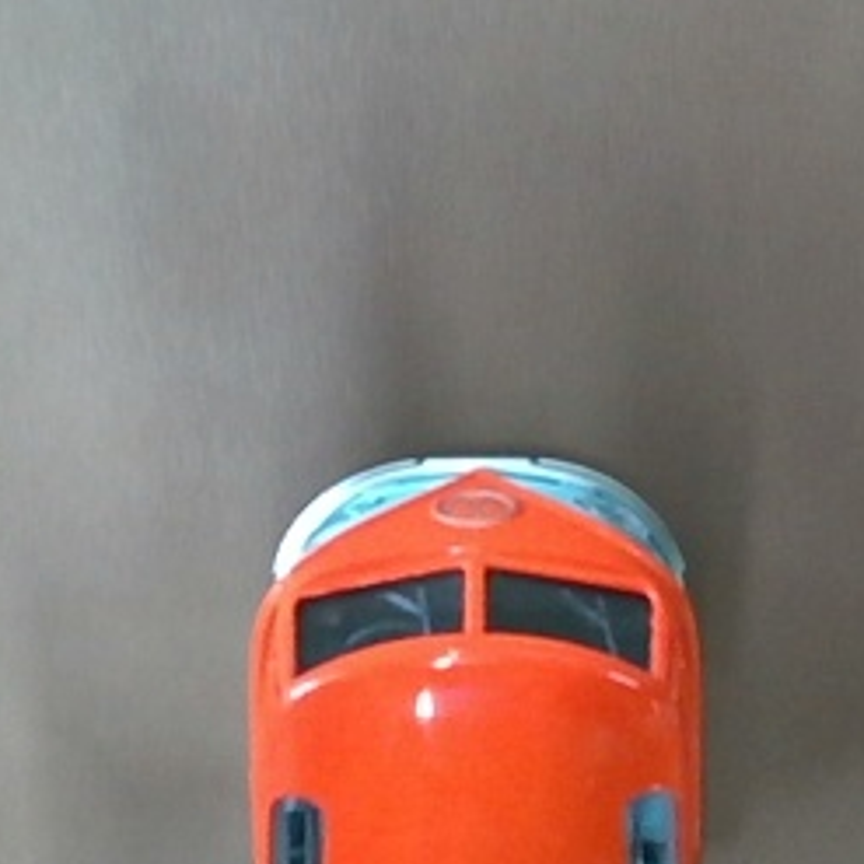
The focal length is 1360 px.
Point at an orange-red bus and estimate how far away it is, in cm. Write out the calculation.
Pixel: (477, 715)
Endpoints: (257, 857), (697, 857)
Size in pixels = 697 - 257 = 440 px
Physical size ≈ 4.3 cm
Depth = focal length · physical size / size in pixels = 1360 · 4.3 / 440 = 13.3 cm
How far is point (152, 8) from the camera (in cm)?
16.1
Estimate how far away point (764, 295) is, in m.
0.171
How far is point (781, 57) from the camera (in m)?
0.167
